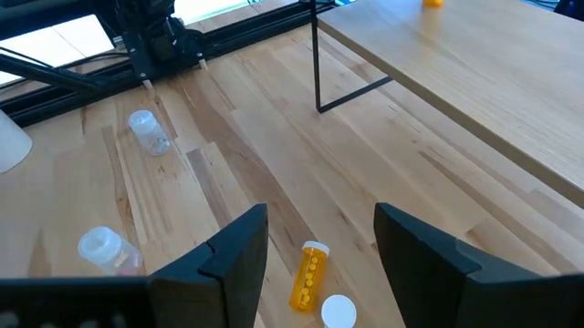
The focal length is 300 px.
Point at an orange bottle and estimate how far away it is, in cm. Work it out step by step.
Pixel: (308, 278)
Endpoints: (298, 273), (322, 279)
Apparent span = sqrt((322 - 298)^2 + (279 - 273)^2) = 25 px
Physical span ≈ 2.5 cm
Depth = focal length * physical span / apparent span = 300 * 2.5 / 25 = 30.0 cm
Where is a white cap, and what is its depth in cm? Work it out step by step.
Pixel: (339, 311)
Endpoints: (321, 311), (356, 311)
Apparent span = 356 - 321 = 35 px
Physical span ≈ 2.6 cm
Depth = focal length * physical span / apparent span = 300 * 2.6 / 35 = 22.3 cm
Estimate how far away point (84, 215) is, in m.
0.372
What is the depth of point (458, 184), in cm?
35.7
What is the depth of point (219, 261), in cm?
6.4
